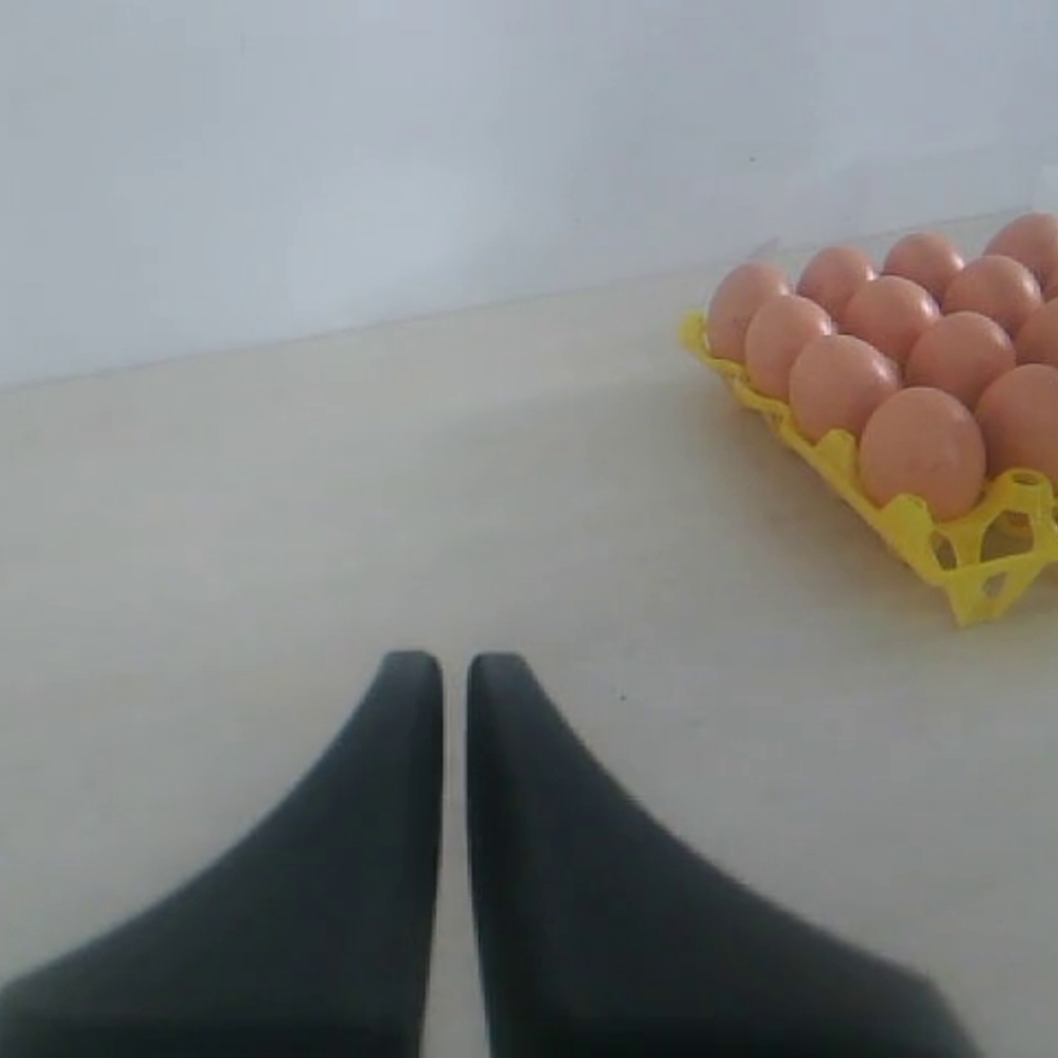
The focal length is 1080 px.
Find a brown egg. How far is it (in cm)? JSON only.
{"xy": [1037, 417], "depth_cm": 38.0}
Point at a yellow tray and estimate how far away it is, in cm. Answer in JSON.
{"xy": [984, 556], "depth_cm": 38.7}
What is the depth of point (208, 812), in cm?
35.7
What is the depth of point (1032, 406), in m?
0.38
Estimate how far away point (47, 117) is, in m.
0.59
